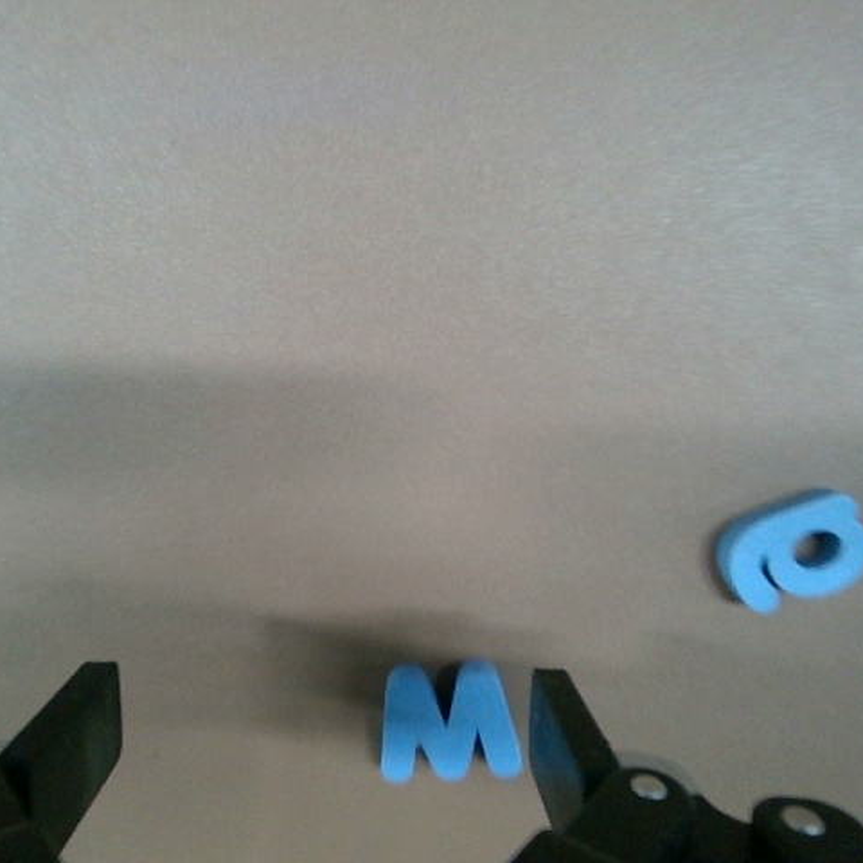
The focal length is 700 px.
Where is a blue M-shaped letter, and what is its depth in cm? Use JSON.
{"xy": [453, 721], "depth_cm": 18.6}
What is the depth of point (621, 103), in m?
0.164
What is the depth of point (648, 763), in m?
0.190
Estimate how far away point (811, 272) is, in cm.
16.6
